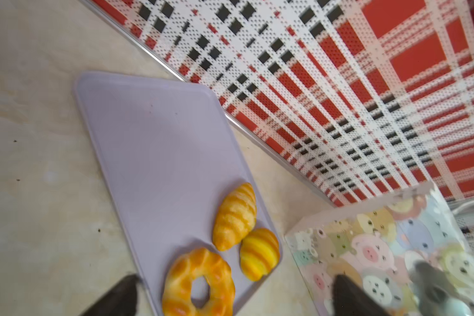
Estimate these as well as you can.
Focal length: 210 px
finger-to-doughnut at pixel x=198, y=296 gap (millimetres): 233
